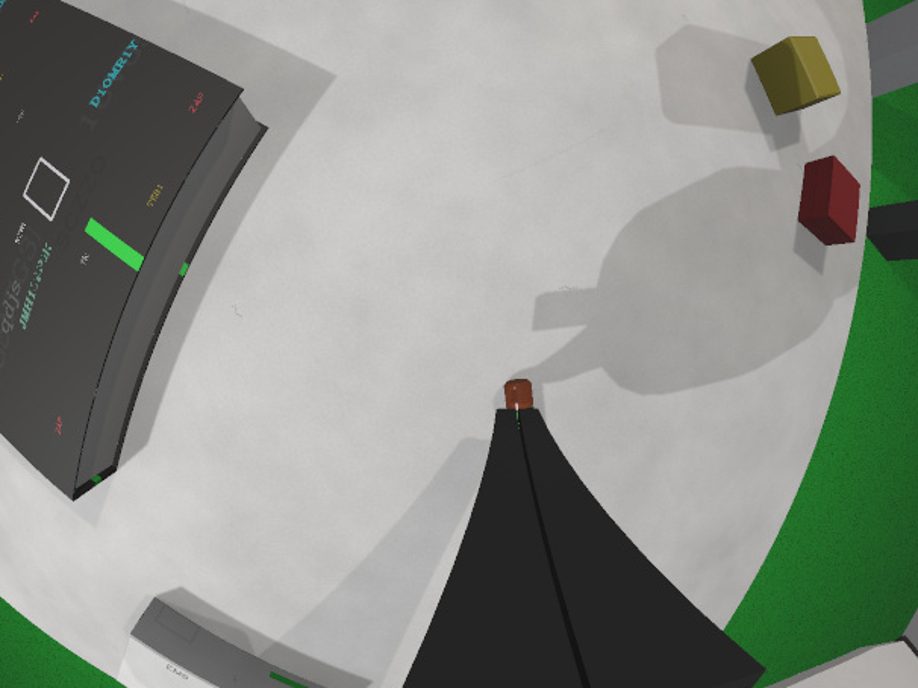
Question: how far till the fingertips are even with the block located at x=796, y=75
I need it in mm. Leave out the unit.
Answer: 52

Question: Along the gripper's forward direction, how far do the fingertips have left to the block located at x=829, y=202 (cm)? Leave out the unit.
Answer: 4.6

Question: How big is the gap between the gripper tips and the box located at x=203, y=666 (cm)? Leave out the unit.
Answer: 16.1

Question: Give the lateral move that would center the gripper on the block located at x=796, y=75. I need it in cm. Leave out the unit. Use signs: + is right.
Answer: +14.0

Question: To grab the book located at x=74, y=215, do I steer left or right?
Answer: left

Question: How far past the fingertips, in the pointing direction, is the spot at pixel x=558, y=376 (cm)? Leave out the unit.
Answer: 2.1

